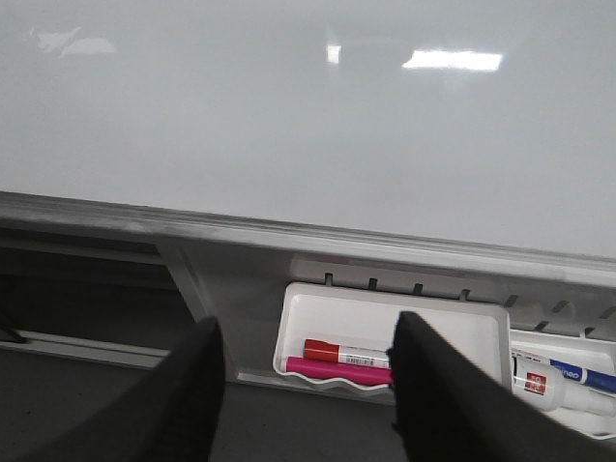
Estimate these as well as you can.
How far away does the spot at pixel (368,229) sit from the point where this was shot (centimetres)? 29.9 cm.
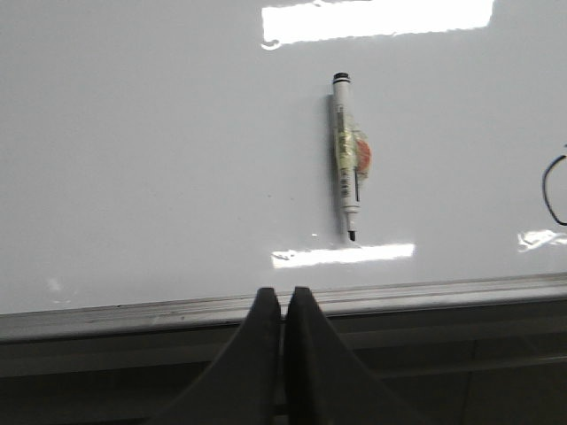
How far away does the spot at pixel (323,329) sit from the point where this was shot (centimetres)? 9.0 cm.
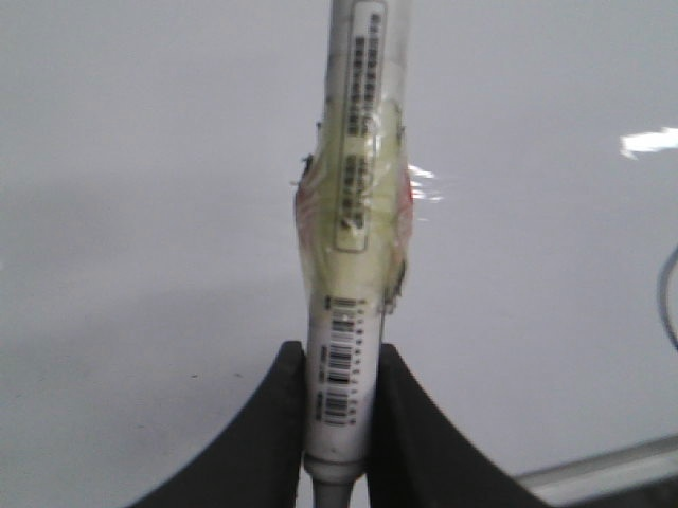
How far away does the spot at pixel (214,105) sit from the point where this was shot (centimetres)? 22.1 cm.
